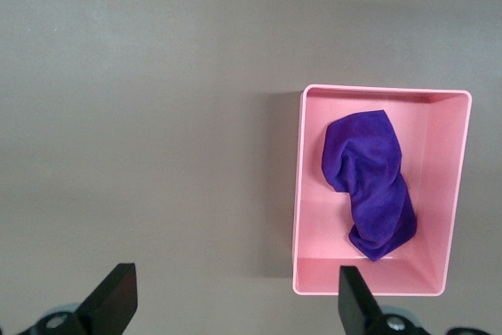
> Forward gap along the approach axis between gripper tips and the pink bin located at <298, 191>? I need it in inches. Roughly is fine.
about 14in
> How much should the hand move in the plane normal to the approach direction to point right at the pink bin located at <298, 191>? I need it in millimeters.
right by 64mm; down by 45mm
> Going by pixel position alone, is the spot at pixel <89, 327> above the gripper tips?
no
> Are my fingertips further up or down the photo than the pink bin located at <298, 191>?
down
